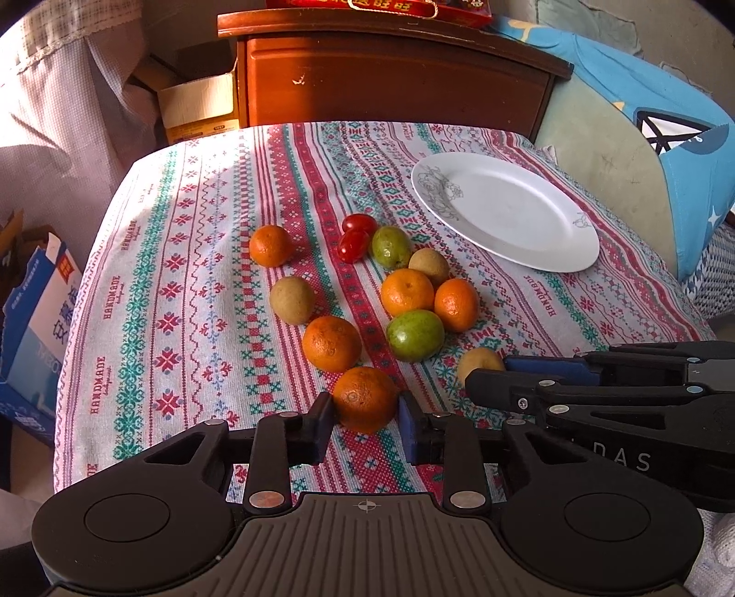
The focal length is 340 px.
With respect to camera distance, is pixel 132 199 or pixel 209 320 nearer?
pixel 209 320

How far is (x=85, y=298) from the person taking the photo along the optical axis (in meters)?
0.190

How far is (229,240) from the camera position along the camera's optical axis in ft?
0.771

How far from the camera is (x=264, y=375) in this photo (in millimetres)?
179

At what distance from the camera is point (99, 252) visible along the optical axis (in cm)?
22.3

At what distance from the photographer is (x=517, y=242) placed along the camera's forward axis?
27.8 cm

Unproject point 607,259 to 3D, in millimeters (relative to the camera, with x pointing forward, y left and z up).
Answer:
(294, -251, 61)

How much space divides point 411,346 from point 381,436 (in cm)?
5.0

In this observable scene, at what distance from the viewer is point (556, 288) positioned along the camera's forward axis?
0.249 meters

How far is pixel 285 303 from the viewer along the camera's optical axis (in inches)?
7.49

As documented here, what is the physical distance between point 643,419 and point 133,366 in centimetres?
24.1

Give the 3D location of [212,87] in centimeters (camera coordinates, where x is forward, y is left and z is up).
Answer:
(39.7, 23.9, 35.3)

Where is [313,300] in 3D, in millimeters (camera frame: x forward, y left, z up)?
(199, 33, 10)

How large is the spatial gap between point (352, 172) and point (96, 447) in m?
0.315

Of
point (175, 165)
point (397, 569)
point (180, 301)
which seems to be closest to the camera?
point (397, 569)

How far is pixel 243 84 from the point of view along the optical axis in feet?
1.063

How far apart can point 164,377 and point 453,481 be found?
6.65 inches

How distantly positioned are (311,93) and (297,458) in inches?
16.10

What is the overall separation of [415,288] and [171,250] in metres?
0.184

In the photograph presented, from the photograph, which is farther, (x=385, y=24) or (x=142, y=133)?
(x=142, y=133)

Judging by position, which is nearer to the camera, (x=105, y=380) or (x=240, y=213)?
(x=105, y=380)

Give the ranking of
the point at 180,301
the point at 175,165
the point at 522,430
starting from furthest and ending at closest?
the point at 175,165
the point at 180,301
the point at 522,430

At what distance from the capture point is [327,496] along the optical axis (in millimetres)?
62
